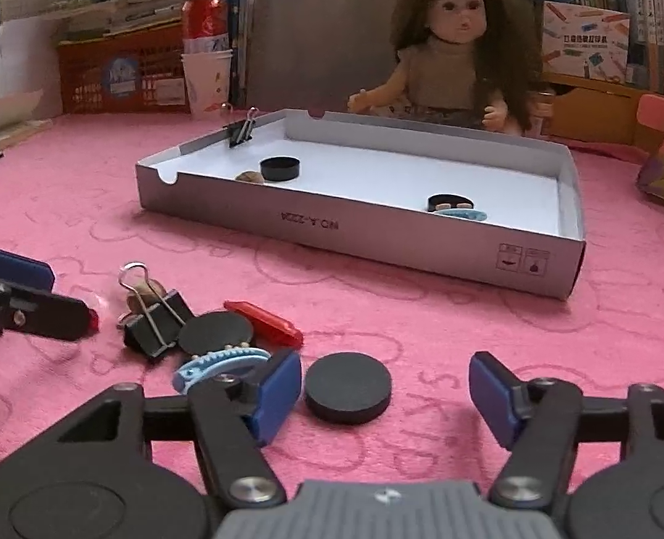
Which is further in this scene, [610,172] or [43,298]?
[610,172]

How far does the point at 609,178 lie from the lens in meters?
0.412

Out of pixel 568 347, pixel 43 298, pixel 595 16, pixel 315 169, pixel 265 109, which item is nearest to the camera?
pixel 43 298

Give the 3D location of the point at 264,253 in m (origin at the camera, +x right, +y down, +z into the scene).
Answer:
(-0.040, -0.009, 0.269)

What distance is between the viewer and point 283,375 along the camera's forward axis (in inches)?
4.81

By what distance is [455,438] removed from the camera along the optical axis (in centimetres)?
15.3

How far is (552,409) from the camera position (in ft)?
0.260

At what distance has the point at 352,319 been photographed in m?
0.216

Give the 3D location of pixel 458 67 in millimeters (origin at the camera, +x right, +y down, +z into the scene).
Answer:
(138, -228, 470)

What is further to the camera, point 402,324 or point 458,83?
point 458,83

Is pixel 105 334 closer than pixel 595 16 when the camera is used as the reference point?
Yes

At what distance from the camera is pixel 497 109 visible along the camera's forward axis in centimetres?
43.8

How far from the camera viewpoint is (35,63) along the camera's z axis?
0.694 m

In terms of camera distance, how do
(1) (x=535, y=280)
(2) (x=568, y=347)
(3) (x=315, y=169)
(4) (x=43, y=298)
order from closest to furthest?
(4) (x=43, y=298) < (2) (x=568, y=347) < (1) (x=535, y=280) < (3) (x=315, y=169)

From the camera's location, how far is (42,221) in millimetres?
318

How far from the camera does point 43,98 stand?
0.737 meters

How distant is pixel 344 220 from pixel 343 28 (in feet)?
1.463

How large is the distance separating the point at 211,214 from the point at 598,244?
10.42 inches

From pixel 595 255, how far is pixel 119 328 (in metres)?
0.285

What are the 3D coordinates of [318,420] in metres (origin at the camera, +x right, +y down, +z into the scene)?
(-0.006, 0.055, 0.163)

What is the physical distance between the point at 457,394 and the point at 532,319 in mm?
68

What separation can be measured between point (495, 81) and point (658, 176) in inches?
8.33

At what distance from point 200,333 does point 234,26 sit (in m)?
0.585
